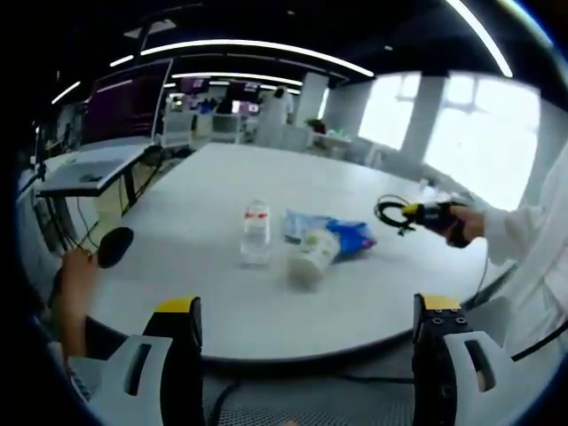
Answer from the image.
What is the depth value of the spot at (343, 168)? In camera coordinates, the spot at (343, 168) has a depth of 1135 mm.
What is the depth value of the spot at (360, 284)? In camera coordinates, the spot at (360, 284) has a depth of 327 mm.
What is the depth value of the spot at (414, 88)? In camera coordinates, the spot at (414, 88) has a depth of 2423 mm.
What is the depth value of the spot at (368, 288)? In camera coordinates, the spot at (368, 288) has a depth of 320 mm.
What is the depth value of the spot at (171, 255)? In camera coordinates, the spot at (171, 255) has a depth of 274 mm.
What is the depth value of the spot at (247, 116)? In camera coordinates, the spot at (247, 116) has a depth of 2981 mm.
